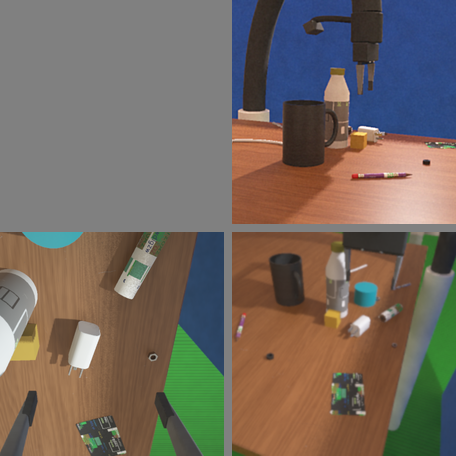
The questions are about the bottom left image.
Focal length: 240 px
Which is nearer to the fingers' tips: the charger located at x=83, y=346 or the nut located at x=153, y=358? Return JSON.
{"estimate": "charger"}
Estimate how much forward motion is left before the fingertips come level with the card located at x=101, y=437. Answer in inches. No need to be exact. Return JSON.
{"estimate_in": 4}
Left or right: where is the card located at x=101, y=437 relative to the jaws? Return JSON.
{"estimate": "right"}
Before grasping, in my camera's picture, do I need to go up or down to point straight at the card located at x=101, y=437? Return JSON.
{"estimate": "down"}
